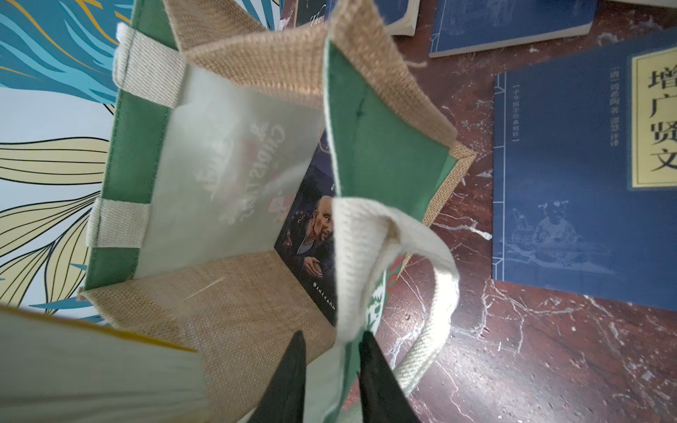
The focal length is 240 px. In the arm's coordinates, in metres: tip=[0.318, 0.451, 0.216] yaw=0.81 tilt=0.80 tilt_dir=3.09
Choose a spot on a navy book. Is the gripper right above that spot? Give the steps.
Navy book: at (567, 201)
Going straight down, the gripper lands at: (436, 277)
Gap right in the picture ≈ 0.108 m
Gap up in the picture ≈ 0.069 m
Picture right, in the arm's axes = (cos(yaw), sin(yaw)) = (cos(0.81), sin(0.81)) = (0.689, 0.724)
Picture up, in the arm's axes = (-sin(yaw), cos(yaw)) = (-0.724, 0.689)
Move = gap right × picture right + gap up × picture up = 0.108 × (0.689, 0.724) + 0.069 × (-0.724, 0.689) = (0.024, 0.126) m
New position = tip + move = (0.318, 0.451) + (0.024, 0.126) = (0.342, 0.577) m
Distance to move = √(0.024² + 0.126²) = 0.128 m
Lined up (within 0.02 m)? 0.128 ≥ 0.02, so no
